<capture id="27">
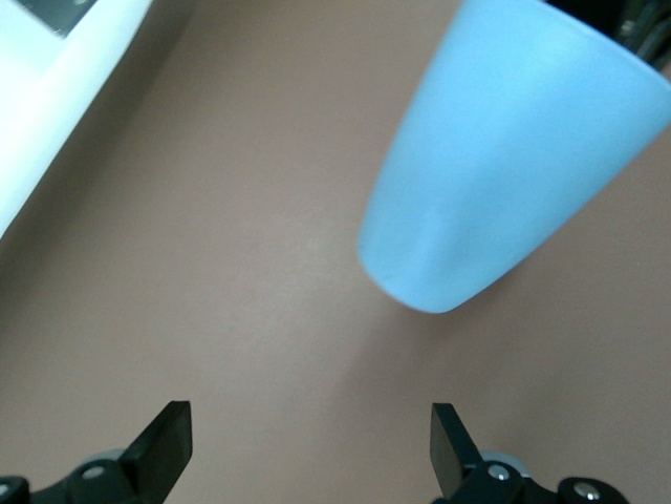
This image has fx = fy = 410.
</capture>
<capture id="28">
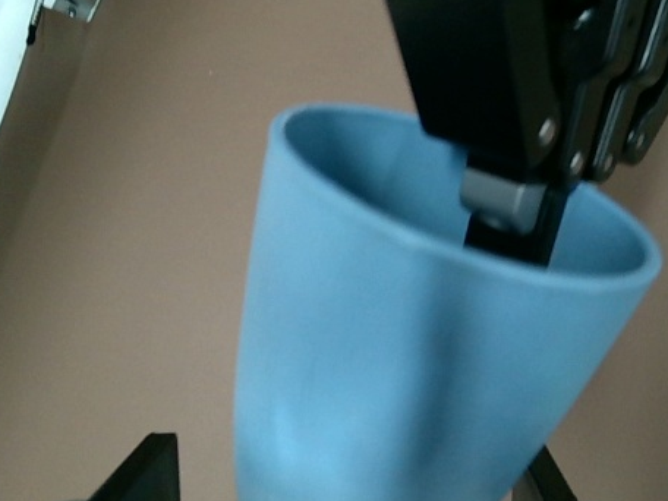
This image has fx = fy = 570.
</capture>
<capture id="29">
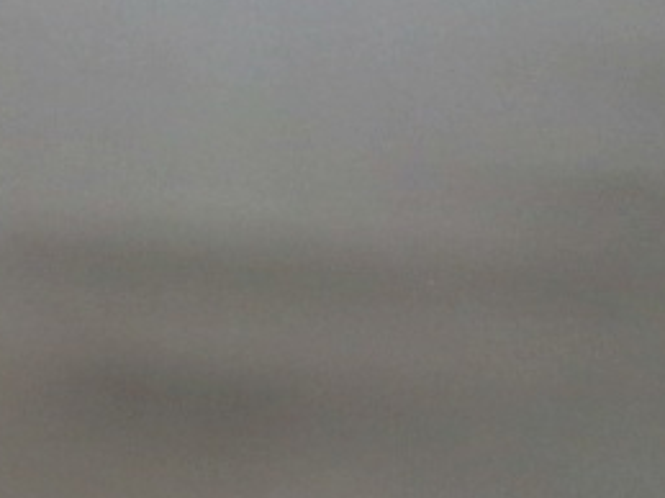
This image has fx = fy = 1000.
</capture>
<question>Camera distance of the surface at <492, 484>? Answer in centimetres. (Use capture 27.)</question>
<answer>about 10.0 cm</answer>
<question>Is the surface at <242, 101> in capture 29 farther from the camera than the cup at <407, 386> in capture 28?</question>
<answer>yes</answer>
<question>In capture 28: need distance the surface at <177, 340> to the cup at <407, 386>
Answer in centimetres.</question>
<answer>about 36.9 cm</answer>
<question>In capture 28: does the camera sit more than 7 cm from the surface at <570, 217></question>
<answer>yes</answer>
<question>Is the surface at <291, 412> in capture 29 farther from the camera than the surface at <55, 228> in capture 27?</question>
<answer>yes</answer>
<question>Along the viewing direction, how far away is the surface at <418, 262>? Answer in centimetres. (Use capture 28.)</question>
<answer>about 11.4 cm</answer>
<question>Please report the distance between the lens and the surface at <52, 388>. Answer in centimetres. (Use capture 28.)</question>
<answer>about 48.3 cm</answer>
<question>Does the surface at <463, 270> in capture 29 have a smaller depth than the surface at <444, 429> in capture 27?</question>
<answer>no</answer>
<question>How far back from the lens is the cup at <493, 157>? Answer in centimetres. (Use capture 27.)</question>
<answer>about 18.7 cm</answer>
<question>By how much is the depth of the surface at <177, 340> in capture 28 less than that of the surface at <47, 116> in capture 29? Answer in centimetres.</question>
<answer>8.3 cm</answer>
